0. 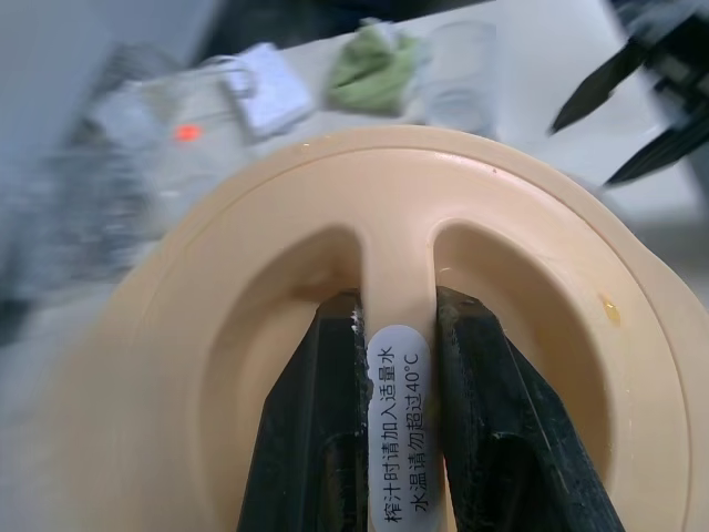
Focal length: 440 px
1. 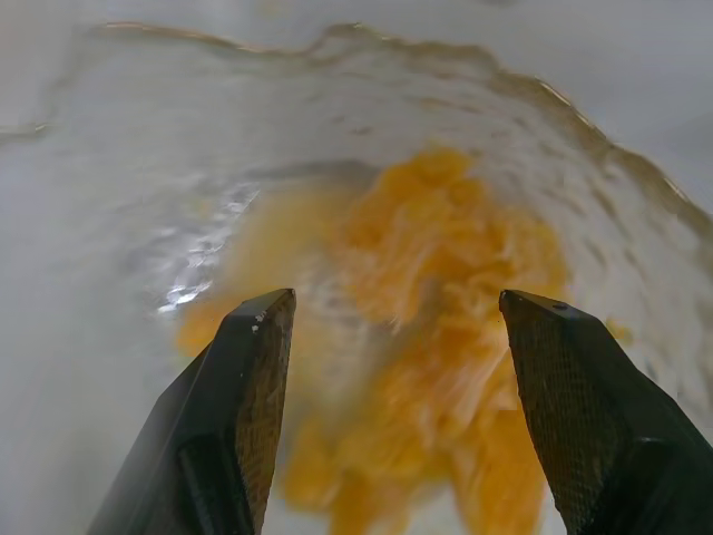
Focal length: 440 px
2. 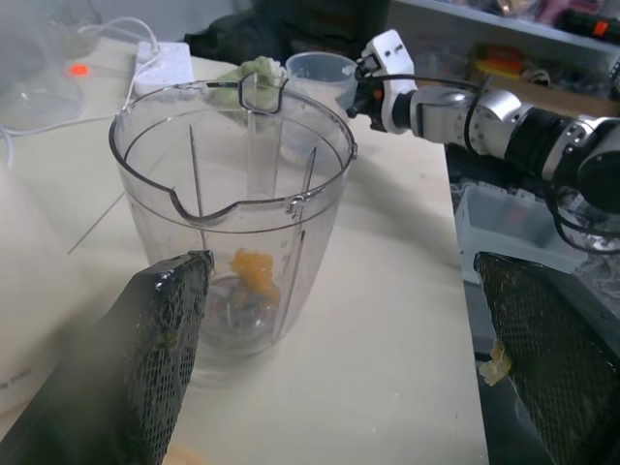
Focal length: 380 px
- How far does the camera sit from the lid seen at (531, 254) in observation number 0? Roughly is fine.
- The lid seen at (531, 254) in observation number 0 is at a depth of 10 cm.
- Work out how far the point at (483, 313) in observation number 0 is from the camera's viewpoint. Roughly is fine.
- Relative to the camera, the point at (483, 313) in observation number 0 sits at a depth of 8 cm.
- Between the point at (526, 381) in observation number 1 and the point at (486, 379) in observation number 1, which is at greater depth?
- As for the point at (526, 381) in observation number 1 and the point at (486, 379) in observation number 1, the farther away is the point at (486, 379) in observation number 1.
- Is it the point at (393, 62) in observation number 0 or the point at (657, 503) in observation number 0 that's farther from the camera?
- Seen from the camera, of the point at (393, 62) in observation number 0 and the point at (657, 503) in observation number 0 the further one is the point at (393, 62) in observation number 0.
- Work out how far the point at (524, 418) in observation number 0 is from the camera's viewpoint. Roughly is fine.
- Looking through the camera, the point at (524, 418) in observation number 0 is about 6 cm away.
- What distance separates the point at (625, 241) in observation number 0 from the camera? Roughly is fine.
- The z-distance from the camera to the point at (625, 241) in observation number 0 is 10 cm.
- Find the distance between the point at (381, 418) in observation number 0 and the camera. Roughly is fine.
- The z-distance from the camera to the point at (381, 418) in observation number 0 is 8 cm.
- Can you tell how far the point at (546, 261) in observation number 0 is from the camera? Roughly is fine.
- From where the picture was taken, the point at (546, 261) in observation number 0 is about 10 cm away.
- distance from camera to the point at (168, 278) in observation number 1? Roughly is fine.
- In camera coordinates, the point at (168, 278) in observation number 1 has a depth of 16 cm.
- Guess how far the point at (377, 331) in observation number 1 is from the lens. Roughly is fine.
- The point at (377, 331) in observation number 1 sits 14 cm from the camera.
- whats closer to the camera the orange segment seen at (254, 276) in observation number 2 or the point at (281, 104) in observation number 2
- The orange segment seen at (254, 276) in observation number 2 and the point at (281, 104) in observation number 2 differ in depth, and the closer of them is the orange segment seen at (254, 276) in observation number 2.
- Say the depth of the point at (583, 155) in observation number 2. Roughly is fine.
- The point at (583, 155) in observation number 2 is at a depth of 31 cm.
